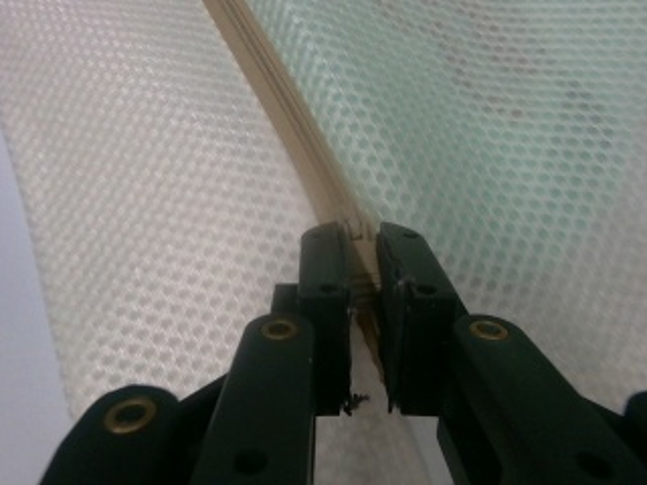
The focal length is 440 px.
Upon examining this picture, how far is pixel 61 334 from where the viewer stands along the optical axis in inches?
4.03

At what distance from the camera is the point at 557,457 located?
47 millimetres

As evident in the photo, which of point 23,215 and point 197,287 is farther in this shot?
point 23,215

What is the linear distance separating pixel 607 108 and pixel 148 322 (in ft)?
0.471

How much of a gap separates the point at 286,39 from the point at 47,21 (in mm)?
96

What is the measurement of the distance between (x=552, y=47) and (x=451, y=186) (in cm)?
7.2

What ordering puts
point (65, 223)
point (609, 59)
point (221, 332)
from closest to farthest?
point (221, 332), point (65, 223), point (609, 59)

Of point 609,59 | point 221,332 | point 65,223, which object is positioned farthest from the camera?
point 609,59

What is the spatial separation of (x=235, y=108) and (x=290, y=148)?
2.3cm

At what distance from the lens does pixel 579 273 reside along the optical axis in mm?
115

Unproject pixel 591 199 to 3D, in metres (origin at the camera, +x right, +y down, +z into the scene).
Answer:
(0.074, -0.012, 0.122)

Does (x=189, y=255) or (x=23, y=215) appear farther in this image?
(x=23, y=215)

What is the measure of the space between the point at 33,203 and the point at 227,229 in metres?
0.064

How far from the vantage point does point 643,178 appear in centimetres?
12.5

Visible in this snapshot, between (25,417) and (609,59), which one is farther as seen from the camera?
(609,59)

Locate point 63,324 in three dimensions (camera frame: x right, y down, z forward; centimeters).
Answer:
(-6.2, 2.0, 10.4)

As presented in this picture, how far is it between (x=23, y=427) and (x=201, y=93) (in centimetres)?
9.6

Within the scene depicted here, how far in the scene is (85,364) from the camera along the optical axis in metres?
0.097

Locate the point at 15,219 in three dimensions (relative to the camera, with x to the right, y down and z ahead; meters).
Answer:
(-0.093, -0.007, 0.130)

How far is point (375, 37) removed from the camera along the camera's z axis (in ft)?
0.487

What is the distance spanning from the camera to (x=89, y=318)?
102mm

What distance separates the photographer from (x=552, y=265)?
0.346ft

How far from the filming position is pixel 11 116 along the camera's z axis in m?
0.141
